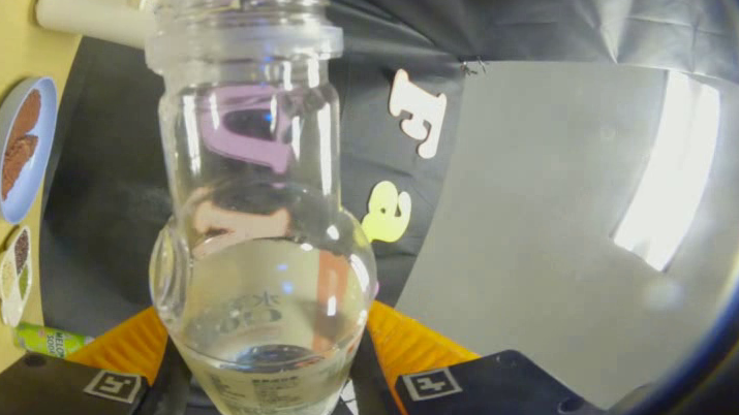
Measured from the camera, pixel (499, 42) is 114.9 centimeters away.
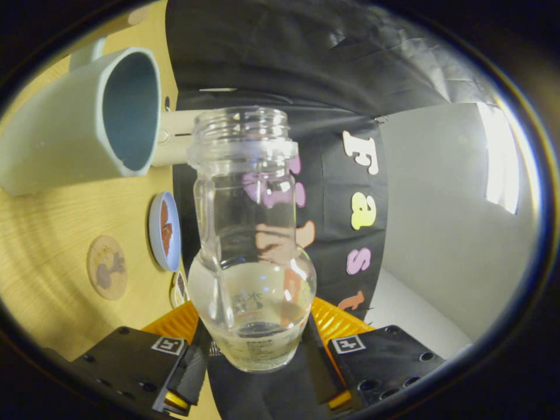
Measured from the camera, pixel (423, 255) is 130.9 centimeters away.
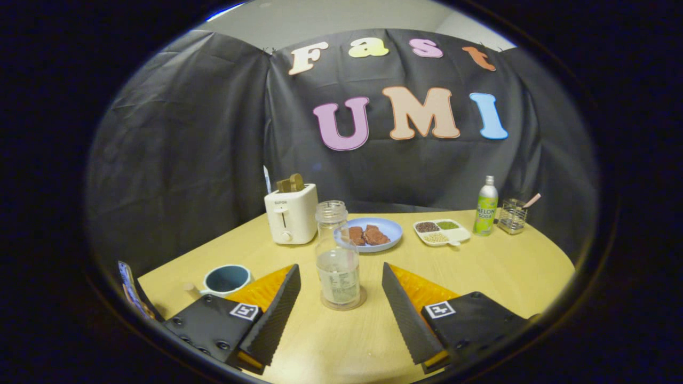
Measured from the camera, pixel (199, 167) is 55.2 centimeters away.
